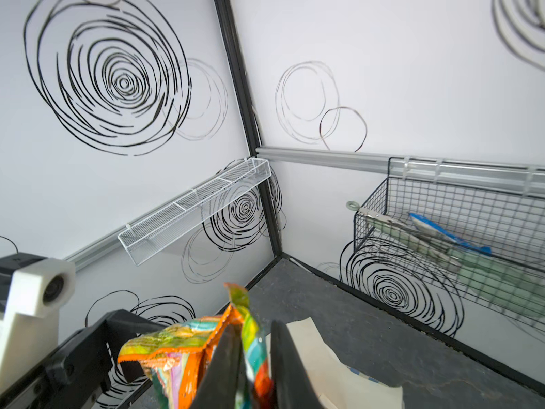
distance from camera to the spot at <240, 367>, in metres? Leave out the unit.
0.068
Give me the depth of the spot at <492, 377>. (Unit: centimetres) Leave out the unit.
52.3
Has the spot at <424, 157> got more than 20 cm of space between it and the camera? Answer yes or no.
yes
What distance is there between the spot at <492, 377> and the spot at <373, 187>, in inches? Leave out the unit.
17.3
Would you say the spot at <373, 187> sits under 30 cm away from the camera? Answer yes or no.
no
